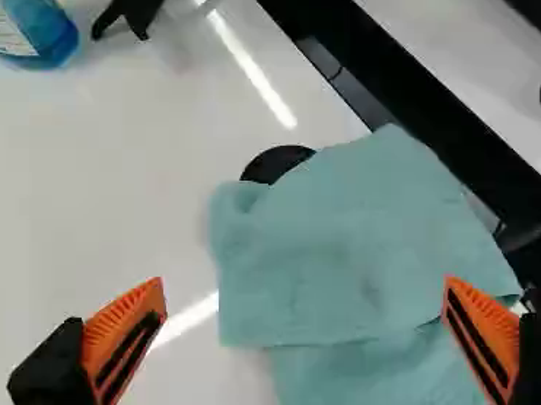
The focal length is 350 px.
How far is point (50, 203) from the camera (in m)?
0.29
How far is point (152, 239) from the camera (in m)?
0.28
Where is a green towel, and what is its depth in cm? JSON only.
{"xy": [336, 257], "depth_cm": 23.9}
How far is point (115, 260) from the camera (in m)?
0.28
